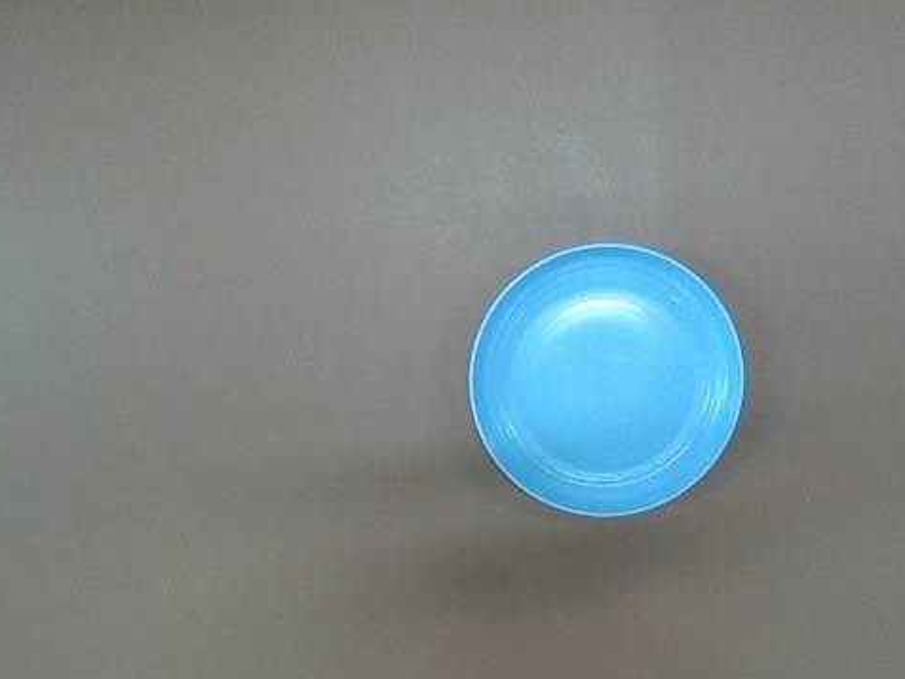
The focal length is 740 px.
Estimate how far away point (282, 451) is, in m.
0.569
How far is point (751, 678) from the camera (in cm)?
60.2
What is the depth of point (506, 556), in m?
0.584
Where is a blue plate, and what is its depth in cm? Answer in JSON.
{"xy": [605, 385], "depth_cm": 54.8}
